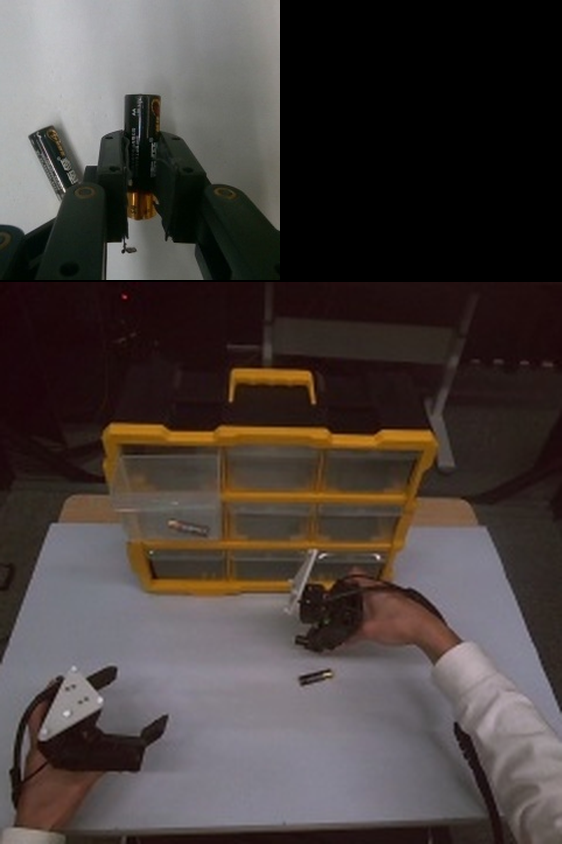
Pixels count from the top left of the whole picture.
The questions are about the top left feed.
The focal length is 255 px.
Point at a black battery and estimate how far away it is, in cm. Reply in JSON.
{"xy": [143, 124], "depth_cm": 8.8}
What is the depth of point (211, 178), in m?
0.143
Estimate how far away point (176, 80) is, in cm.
13.9
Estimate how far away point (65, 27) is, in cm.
13.6
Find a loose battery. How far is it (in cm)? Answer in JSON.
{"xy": [56, 159], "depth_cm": 12.9}
